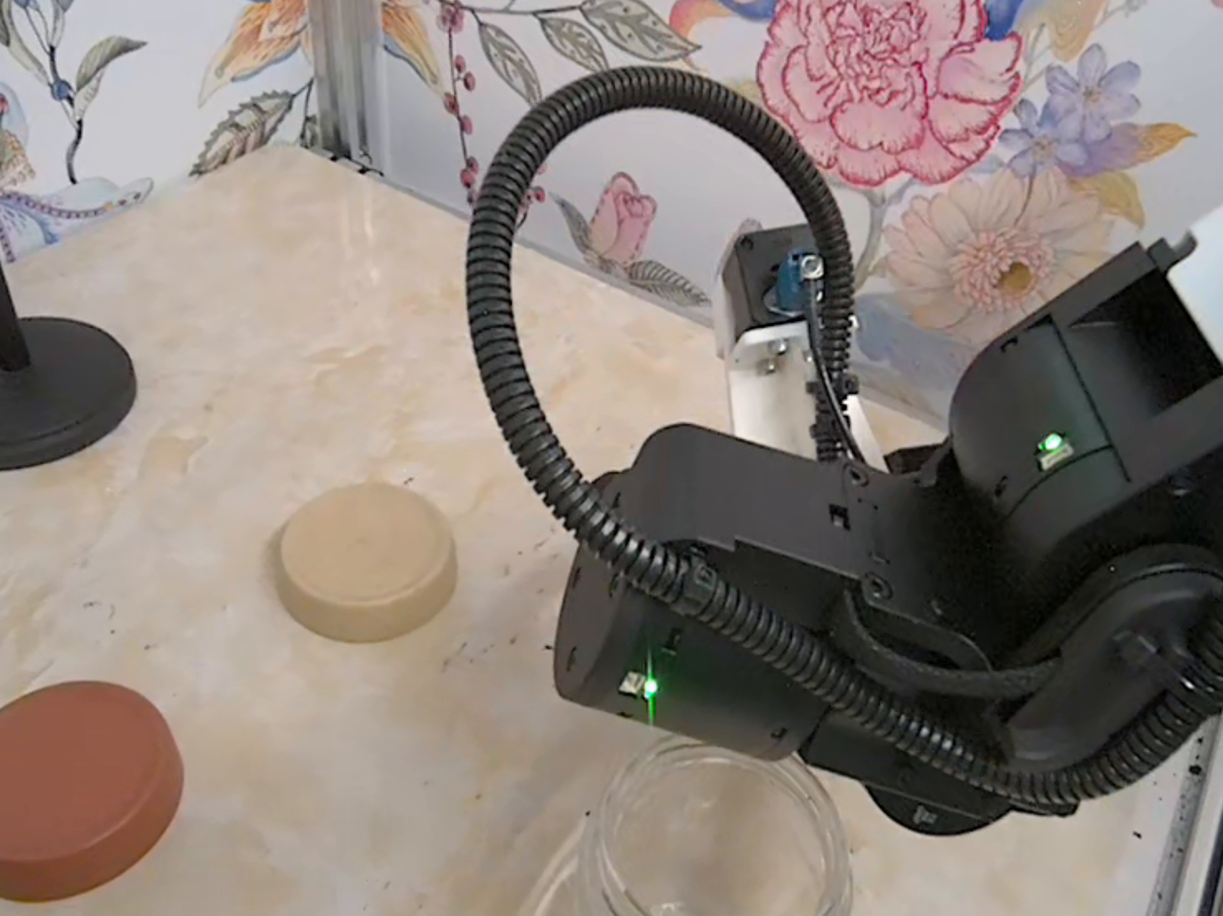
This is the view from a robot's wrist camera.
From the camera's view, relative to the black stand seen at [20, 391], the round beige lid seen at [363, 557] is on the right.
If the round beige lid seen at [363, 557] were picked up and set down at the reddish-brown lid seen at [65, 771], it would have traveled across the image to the left.
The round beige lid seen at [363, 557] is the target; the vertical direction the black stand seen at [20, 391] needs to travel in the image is down.
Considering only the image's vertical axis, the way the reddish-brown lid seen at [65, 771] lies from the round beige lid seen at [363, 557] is down.
